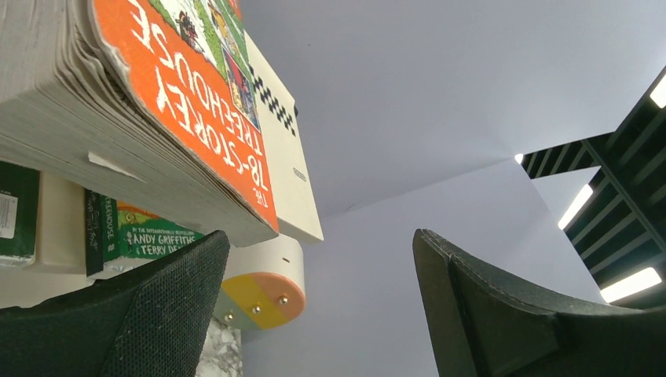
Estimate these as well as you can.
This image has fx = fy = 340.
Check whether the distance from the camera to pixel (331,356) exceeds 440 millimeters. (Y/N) Y
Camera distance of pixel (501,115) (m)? roughly 0.827 meters
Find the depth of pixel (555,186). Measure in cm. roughly 113.8 centimeters
